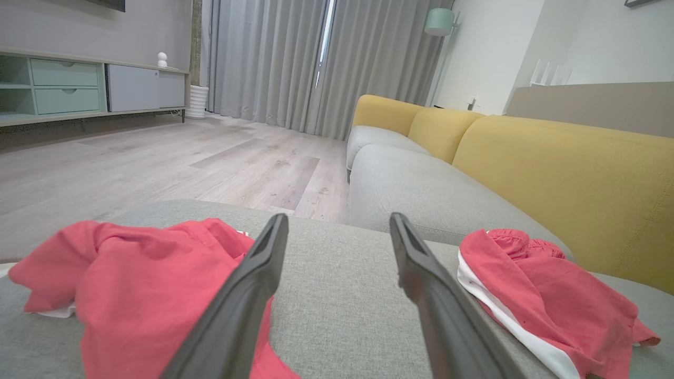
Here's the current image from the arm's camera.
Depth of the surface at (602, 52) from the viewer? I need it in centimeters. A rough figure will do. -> 131
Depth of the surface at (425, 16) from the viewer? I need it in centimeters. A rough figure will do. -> 306
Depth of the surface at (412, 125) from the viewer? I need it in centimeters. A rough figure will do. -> 263
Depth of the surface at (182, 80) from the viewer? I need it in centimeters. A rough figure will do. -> 236
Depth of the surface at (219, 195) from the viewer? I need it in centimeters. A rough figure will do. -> 126
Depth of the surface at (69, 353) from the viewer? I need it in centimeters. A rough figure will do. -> 17
